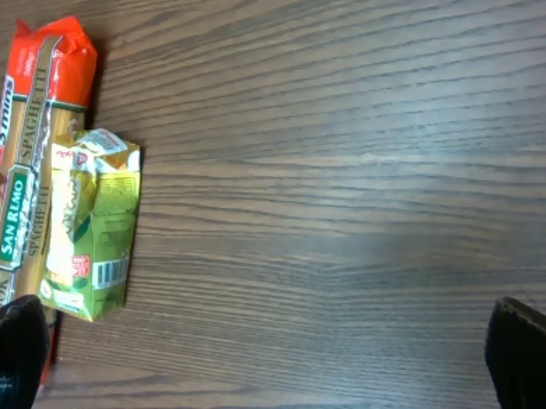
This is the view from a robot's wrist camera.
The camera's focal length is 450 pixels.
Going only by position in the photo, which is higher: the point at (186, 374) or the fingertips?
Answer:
the fingertips
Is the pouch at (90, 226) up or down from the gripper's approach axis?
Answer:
down
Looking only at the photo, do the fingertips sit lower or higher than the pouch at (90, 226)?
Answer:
lower
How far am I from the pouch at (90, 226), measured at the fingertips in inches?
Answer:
10.5 inches
